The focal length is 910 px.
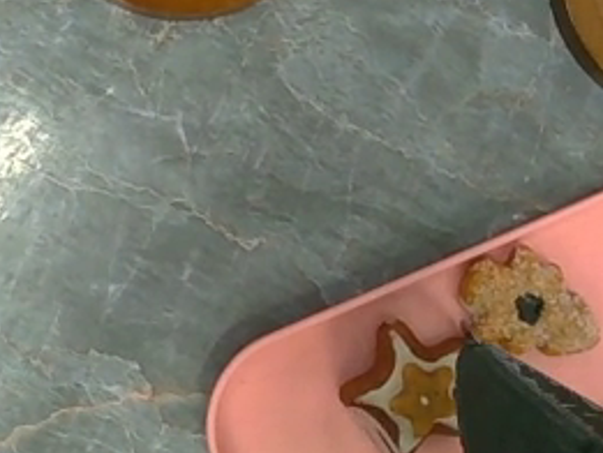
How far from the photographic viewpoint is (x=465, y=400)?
0.476 feet

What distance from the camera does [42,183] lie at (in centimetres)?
31.0

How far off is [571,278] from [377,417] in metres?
0.093

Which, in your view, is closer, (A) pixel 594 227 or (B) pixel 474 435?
(B) pixel 474 435

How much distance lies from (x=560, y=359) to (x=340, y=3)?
15.7cm

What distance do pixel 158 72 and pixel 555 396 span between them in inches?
8.99

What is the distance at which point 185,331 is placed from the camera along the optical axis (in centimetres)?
32.3

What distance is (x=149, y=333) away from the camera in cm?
32.0

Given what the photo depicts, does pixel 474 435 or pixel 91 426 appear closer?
pixel 474 435

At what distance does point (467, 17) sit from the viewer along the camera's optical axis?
1.125 feet

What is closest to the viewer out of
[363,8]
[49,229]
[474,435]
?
[474,435]

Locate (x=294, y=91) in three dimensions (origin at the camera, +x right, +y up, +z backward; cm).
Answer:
(-0.3, 4.9, -32.9)

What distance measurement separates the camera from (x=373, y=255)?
33.8 cm

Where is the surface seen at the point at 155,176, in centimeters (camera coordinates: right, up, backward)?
(-5.2, 1.8, -31.9)

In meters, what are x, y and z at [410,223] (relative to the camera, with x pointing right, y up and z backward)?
(0.039, 0.001, -0.341)

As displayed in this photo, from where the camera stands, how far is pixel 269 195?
0.328 m

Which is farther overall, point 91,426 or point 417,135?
point 417,135

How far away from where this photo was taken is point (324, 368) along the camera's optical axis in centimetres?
33.3

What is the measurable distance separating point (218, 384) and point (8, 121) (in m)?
0.117

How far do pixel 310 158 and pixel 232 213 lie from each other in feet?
0.115

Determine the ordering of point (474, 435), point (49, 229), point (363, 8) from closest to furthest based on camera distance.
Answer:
point (474, 435)
point (49, 229)
point (363, 8)

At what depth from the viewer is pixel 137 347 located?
320mm

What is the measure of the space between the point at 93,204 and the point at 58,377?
0.063 m
